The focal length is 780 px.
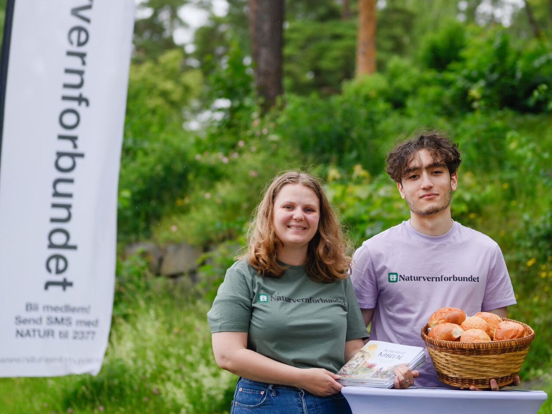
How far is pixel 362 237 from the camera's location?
7321 millimetres

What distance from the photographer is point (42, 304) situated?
19.9 ft

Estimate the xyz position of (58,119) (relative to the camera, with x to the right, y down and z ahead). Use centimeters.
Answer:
(-165, -68, 612)

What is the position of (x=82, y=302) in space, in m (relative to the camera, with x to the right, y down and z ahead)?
(-1.45, 0.72, 6.10)

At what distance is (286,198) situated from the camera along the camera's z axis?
110 inches

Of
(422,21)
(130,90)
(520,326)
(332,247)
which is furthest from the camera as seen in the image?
(422,21)

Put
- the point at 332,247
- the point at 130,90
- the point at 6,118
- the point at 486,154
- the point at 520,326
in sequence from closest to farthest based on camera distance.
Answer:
the point at 520,326 → the point at 332,247 → the point at 6,118 → the point at 486,154 → the point at 130,90

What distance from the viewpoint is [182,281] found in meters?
10.2

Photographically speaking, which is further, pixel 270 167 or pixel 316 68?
pixel 316 68

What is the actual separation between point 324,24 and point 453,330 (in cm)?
2706

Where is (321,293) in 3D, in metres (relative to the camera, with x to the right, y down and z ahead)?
(0.16, 0.31, 2.79)

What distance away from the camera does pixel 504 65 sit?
12690mm

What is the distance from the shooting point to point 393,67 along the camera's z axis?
56.0ft

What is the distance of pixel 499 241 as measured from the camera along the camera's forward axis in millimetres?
7819

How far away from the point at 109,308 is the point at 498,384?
4.31 meters

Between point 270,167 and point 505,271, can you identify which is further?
point 270,167

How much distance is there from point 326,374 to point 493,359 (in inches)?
23.0

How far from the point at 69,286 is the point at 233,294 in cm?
367

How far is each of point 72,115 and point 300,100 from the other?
545 cm

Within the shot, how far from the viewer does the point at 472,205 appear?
8.31 m

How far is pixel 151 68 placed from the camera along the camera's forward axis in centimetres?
3004

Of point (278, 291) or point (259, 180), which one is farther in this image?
point (259, 180)

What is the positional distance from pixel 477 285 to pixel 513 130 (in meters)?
7.34
